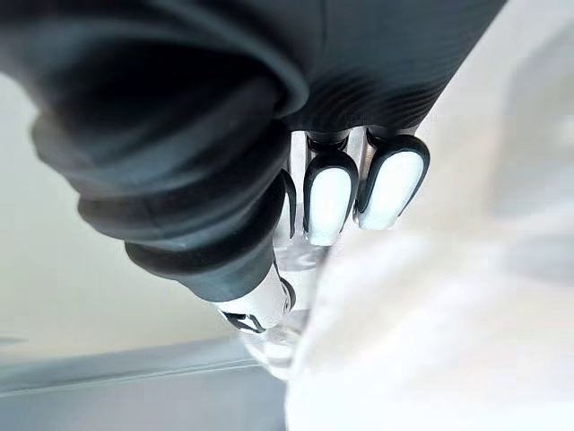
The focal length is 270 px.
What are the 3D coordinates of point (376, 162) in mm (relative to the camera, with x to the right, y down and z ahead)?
(29, -20, 84)

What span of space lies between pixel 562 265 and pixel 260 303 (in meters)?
0.165

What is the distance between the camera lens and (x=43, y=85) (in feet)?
0.142

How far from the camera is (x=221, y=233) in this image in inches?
2.37

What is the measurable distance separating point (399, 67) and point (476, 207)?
130 millimetres

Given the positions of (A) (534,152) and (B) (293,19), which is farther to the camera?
(A) (534,152)

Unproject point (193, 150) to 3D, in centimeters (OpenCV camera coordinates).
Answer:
(-1.5, -1.3, 4.7)

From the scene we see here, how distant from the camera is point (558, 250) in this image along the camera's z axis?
144 mm

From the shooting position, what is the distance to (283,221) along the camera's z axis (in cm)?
9.2

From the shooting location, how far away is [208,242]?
6.0cm

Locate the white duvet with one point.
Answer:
(448, 314)

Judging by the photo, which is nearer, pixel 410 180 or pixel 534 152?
pixel 410 180

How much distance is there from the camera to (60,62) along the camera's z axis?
0.135 ft

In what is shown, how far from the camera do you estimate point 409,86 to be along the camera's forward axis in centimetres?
7.1

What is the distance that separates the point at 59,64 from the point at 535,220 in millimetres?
205

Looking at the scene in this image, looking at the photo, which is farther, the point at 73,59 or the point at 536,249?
the point at 536,249

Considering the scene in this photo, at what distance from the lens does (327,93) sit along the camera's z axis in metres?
0.066

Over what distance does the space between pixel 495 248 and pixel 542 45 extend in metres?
0.105
